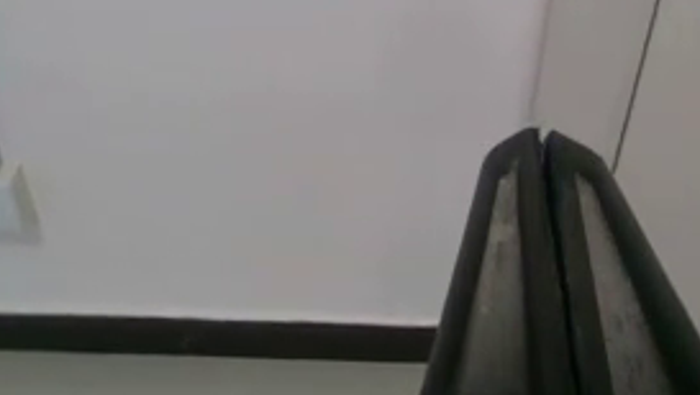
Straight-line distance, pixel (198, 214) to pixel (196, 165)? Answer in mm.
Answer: About 74 millimetres.
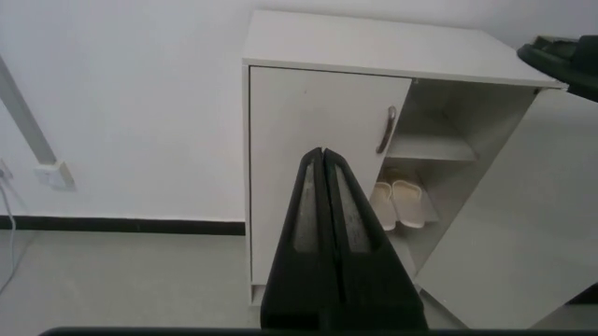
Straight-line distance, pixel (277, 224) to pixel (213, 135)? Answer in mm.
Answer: About 353 millimetres.
